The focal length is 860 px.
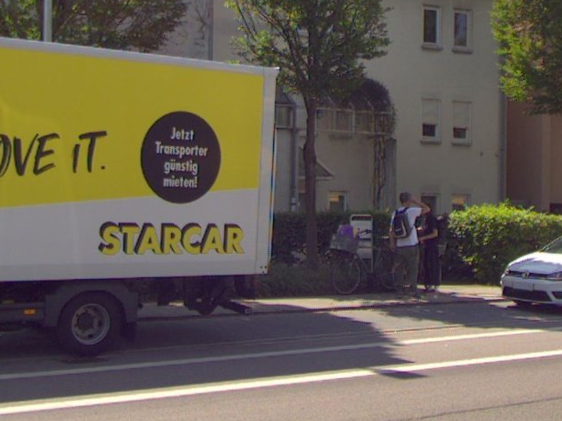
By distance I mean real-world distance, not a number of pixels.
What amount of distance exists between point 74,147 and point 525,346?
222 inches

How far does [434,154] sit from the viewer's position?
2667 centimetres

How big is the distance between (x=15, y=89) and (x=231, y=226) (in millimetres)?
3130

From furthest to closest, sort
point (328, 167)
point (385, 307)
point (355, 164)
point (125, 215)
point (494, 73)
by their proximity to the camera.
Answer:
1. point (494, 73)
2. point (355, 164)
3. point (328, 167)
4. point (385, 307)
5. point (125, 215)

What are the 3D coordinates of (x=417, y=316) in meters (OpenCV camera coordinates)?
(2.09, 1.57, 13.33)

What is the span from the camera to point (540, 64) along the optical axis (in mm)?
23337

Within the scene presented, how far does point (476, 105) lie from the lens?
27248 mm

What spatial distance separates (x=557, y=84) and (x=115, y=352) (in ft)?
50.4

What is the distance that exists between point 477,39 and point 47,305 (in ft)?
67.7

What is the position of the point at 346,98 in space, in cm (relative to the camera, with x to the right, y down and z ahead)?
(180, -300, 2406)

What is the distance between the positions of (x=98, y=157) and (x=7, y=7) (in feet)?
17.0

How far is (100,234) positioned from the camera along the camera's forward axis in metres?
9.88

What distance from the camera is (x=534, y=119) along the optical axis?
28255mm

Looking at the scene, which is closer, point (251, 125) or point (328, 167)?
point (251, 125)

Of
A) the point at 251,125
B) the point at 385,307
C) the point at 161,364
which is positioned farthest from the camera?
the point at 385,307

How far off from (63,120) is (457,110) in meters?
19.4

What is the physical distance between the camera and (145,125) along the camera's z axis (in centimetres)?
1010

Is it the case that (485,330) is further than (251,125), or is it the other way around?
(485,330)

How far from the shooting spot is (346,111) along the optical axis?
25.4 meters

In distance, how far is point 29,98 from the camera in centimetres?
931

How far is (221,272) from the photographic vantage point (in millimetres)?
11505

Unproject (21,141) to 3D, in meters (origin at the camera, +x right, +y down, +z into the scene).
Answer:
(-2.86, -0.73, 9.36)

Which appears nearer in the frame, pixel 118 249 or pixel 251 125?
pixel 118 249
